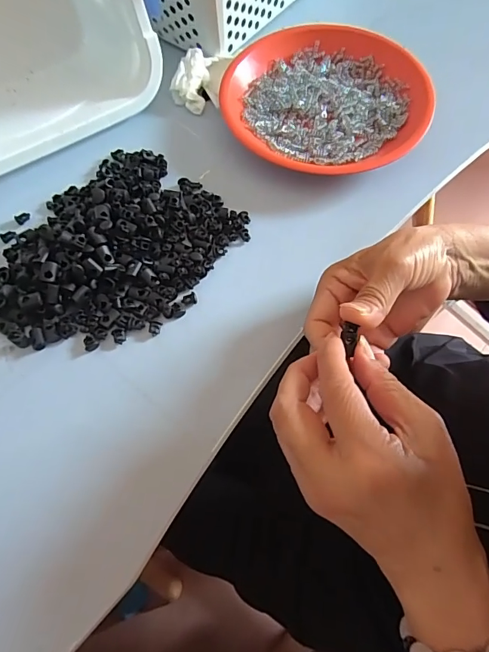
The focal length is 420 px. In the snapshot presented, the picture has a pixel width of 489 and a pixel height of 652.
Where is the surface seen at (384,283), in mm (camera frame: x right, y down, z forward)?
(87, -27, 254)

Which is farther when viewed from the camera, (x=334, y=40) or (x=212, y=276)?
(x=334, y=40)

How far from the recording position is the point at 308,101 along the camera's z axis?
399mm

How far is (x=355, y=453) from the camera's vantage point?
0.625ft

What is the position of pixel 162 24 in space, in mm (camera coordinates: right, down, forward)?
(-84, -314, 432)

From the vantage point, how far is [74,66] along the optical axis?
45.0 centimetres

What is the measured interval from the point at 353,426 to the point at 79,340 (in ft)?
0.70

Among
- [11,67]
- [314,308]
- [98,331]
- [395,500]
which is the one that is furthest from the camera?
[11,67]

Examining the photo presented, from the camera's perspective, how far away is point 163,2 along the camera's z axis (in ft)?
1.31

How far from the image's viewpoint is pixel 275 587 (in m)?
0.44

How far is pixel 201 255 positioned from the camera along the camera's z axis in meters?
0.34

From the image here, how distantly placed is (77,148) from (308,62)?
0.24 meters

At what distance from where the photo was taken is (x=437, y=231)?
0.29 meters

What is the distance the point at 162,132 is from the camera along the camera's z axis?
0.41 meters

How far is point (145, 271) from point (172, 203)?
7.1 cm

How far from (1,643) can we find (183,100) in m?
0.43

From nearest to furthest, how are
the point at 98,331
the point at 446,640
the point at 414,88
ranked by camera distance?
1. the point at 446,640
2. the point at 98,331
3. the point at 414,88

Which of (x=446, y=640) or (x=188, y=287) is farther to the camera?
(x=188, y=287)

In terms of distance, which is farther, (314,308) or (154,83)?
(154,83)

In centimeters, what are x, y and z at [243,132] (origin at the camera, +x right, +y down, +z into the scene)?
(0.1, -17.8, 38.0)

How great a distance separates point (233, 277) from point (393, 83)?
258 mm

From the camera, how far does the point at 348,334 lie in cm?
24.8

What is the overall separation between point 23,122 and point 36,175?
2.04 inches
